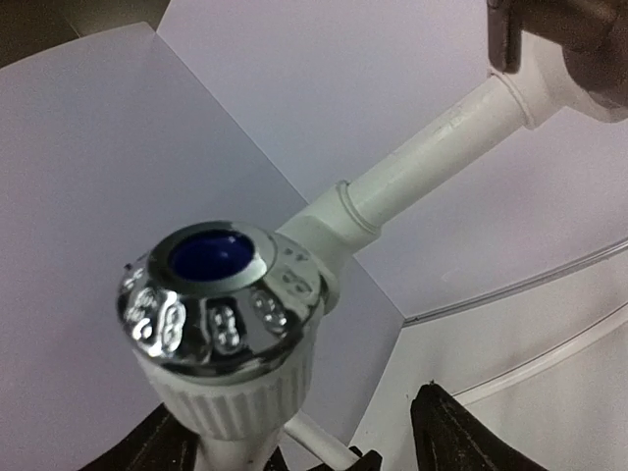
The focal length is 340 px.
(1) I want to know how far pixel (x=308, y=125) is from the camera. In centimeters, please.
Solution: 62
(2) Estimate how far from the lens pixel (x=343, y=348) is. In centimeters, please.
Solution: 64
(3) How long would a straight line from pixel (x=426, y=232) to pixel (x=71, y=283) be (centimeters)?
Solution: 62
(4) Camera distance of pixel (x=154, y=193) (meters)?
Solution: 0.53
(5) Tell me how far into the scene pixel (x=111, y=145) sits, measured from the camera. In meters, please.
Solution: 0.50
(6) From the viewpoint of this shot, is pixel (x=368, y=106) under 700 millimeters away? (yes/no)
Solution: yes
